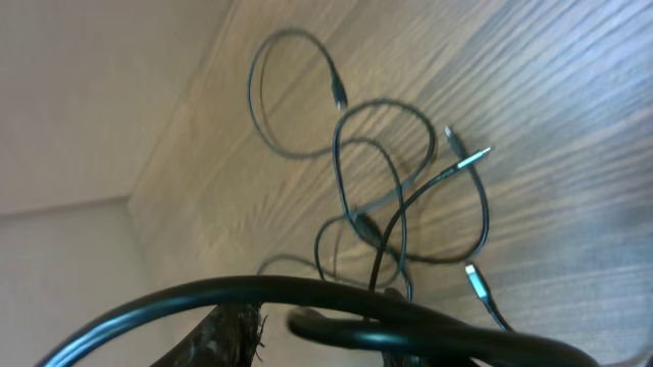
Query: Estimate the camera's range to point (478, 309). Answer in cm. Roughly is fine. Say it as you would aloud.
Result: thirty centimetres
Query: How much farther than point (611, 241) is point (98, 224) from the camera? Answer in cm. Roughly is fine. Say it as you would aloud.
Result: sixty-five centimetres
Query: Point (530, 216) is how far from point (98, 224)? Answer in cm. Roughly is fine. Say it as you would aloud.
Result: ninety-nine centimetres
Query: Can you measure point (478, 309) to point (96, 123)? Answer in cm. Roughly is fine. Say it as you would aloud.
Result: sixty-five centimetres
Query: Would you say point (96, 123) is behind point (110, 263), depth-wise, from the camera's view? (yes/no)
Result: no
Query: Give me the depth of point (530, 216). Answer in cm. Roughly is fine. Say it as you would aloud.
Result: twenty-six centimetres
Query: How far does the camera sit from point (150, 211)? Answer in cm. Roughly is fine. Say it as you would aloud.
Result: eighty-one centimetres
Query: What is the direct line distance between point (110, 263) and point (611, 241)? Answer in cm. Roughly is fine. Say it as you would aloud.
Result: one hundred one centimetres
